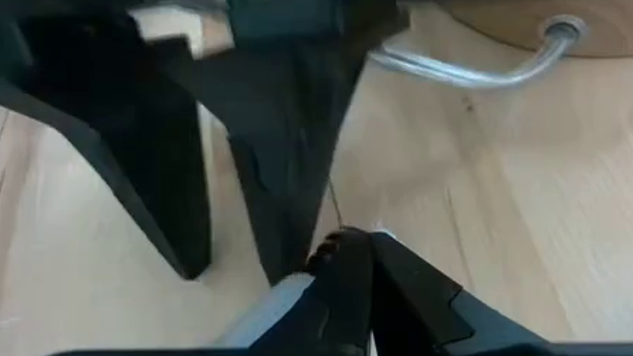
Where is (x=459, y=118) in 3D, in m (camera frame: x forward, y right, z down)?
(0.152, 0.048, -0.020)

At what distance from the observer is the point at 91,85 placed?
4.67 inches

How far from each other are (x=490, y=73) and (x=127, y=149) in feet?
0.387

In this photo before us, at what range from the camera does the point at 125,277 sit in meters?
0.159

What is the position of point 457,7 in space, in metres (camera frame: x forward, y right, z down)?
(0.163, 0.051, -0.061)

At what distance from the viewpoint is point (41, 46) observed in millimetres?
110

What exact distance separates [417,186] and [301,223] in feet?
0.142

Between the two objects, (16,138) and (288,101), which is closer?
(288,101)

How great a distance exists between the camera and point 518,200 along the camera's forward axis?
0.440ft

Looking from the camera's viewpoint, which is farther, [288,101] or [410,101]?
[410,101]

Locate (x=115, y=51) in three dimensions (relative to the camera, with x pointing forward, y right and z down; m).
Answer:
(0.124, -0.053, -0.034)

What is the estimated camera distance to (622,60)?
0.477ft

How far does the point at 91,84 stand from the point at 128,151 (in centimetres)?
1.9

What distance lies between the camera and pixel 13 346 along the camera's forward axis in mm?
159

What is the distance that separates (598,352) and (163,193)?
0.120 metres

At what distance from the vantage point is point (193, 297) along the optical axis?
0.149 metres

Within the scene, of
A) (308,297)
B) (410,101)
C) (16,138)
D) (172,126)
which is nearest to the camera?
(308,297)

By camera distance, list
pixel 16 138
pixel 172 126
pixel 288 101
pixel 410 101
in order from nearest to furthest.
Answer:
1. pixel 288 101
2. pixel 172 126
3. pixel 410 101
4. pixel 16 138

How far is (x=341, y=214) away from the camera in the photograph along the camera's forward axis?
0.485ft

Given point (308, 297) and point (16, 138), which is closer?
point (308, 297)

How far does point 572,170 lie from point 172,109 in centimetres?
12.1

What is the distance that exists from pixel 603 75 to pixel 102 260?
181 mm

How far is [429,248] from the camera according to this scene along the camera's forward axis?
135 mm
